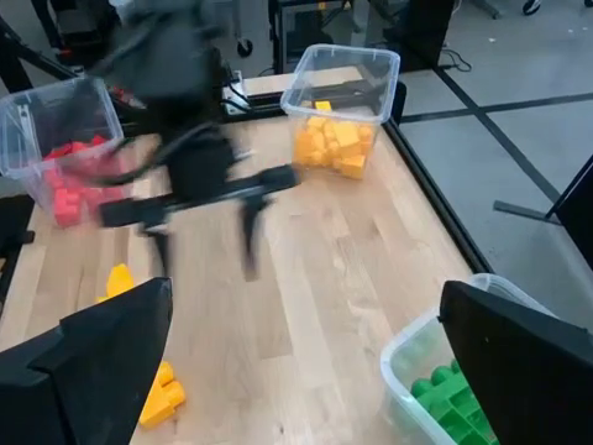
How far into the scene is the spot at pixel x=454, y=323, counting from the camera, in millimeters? about 103mm
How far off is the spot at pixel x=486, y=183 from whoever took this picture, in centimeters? about 202.3cm
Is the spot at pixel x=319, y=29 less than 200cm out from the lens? no
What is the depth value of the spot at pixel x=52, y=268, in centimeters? about 62.8cm
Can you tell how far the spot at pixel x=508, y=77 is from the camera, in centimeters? about 274.6cm
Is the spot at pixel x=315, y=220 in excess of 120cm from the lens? no
